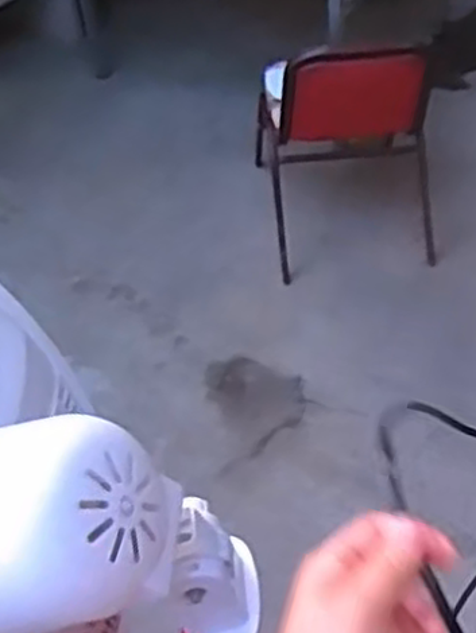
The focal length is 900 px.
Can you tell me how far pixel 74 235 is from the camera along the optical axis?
2071 mm

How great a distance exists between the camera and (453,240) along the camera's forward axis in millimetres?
1918

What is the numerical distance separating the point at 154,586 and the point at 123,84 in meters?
2.213

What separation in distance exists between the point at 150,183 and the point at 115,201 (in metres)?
0.094

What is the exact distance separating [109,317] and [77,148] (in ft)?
1.795

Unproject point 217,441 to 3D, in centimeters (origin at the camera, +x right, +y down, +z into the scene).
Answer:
(-3.6, 24.2, 175.4)

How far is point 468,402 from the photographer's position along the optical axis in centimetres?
168.1

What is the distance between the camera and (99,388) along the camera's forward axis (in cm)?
181.4

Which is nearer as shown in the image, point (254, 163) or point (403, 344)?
point (403, 344)

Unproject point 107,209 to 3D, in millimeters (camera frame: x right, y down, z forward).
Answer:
(-292, -243, 2134)

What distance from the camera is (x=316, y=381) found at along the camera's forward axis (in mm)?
1796

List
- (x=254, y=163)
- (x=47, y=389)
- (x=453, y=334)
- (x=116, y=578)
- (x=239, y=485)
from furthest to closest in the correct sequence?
(x=254, y=163)
(x=453, y=334)
(x=239, y=485)
(x=47, y=389)
(x=116, y=578)

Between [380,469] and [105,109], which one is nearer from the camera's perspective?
[380,469]

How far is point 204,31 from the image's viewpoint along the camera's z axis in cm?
266.4

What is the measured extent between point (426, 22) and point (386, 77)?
1015 mm

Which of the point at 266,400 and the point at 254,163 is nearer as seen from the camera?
the point at 266,400

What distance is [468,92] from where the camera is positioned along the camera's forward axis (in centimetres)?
237.3

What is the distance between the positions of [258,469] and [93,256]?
65.7 cm

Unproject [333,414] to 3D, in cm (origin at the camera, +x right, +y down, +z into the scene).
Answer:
(19.0, 19.4, 176.6)

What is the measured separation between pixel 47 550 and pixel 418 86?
1380mm

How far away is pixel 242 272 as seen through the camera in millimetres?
1983

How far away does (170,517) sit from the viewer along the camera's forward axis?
1.666 feet

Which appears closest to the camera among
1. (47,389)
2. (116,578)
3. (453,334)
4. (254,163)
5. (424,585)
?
(424,585)
